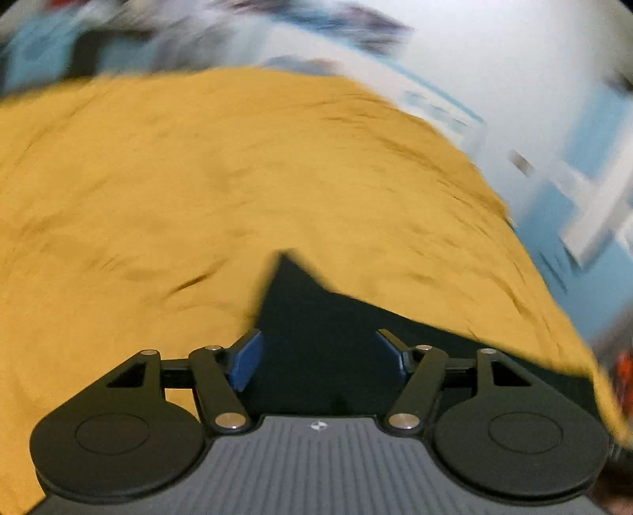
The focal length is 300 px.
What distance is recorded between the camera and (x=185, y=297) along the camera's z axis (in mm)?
228

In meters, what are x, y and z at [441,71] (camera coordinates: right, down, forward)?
(0.779, -1.202, 1.439)

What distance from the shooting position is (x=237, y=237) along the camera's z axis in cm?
31.4

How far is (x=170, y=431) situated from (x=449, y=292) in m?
0.441

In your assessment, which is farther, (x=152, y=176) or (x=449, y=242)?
(x=449, y=242)

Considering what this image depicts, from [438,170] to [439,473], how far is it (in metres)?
1.328

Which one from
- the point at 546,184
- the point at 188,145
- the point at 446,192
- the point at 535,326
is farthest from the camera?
the point at 546,184

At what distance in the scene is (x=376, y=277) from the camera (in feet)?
1.215

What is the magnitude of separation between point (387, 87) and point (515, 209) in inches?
54.08

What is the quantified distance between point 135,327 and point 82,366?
55 mm

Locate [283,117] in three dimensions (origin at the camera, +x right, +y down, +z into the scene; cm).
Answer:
(-10.4, -42.9, 78.9)

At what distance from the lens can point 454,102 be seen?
1530 millimetres

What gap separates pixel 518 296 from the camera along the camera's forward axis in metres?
0.509

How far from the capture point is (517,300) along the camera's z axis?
49.8 cm

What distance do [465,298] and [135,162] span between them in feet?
1.747

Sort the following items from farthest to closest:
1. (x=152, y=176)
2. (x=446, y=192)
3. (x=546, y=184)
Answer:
(x=546, y=184) → (x=446, y=192) → (x=152, y=176)

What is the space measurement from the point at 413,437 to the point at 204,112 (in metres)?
0.655

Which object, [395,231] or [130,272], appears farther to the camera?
[395,231]

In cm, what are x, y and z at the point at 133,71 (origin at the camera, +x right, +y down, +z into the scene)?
(-105.7, -109.3, 116.0)

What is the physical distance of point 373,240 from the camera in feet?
1.451

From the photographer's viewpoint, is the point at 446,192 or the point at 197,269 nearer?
the point at 197,269

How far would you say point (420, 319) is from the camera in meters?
0.341

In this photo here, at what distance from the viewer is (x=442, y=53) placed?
1367 mm
